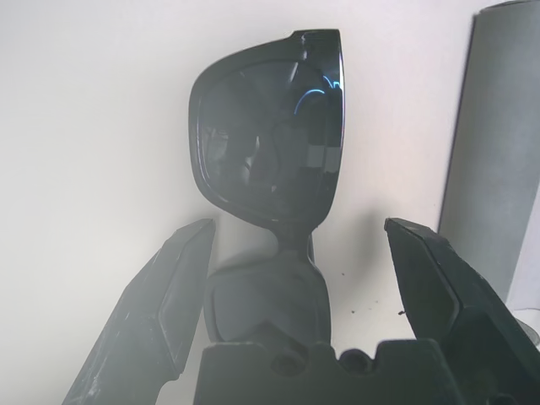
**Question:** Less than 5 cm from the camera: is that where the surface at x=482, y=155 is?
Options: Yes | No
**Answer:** No

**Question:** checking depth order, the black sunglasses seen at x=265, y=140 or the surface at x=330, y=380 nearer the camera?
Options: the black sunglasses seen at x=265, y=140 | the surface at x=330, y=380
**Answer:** the surface at x=330, y=380

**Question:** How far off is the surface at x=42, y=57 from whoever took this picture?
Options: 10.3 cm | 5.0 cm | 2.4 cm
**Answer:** 10.3 cm

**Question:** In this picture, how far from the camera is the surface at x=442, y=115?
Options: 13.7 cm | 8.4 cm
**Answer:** 13.7 cm

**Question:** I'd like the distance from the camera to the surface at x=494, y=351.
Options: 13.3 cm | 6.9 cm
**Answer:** 6.9 cm

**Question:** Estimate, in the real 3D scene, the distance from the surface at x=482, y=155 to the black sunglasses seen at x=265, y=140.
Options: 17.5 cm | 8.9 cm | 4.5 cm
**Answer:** 8.9 cm

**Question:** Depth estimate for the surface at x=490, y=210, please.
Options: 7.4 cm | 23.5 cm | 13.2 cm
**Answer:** 13.2 cm

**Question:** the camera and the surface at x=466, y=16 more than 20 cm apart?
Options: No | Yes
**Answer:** No

